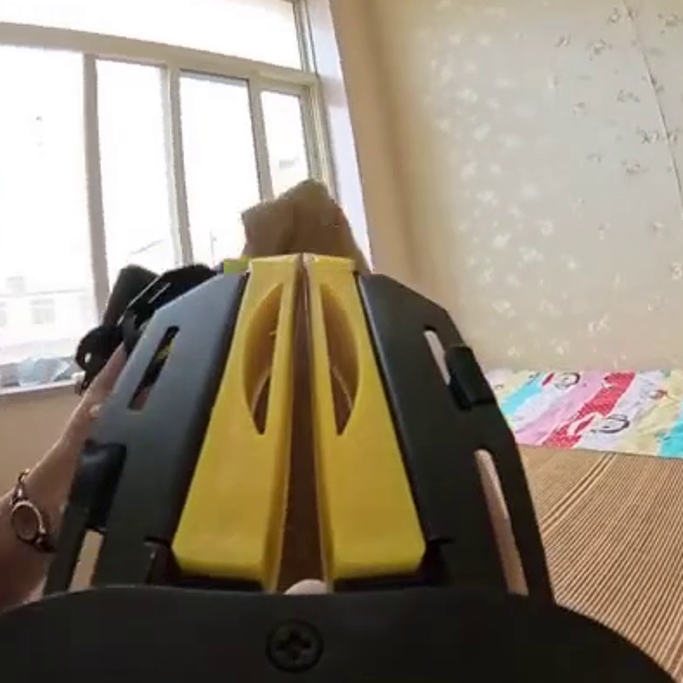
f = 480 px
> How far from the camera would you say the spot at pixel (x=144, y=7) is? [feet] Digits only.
6.4
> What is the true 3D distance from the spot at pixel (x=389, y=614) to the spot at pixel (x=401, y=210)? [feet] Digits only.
8.9
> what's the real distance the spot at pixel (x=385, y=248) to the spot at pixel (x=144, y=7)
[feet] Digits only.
6.0
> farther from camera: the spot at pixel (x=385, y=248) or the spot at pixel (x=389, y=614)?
spot at pixel (x=385, y=248)
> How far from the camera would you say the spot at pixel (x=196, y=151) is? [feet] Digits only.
7.1
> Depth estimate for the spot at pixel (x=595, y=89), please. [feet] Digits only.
5.7
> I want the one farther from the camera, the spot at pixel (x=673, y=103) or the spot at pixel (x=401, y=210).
spot at pixel (x=401, y=210)
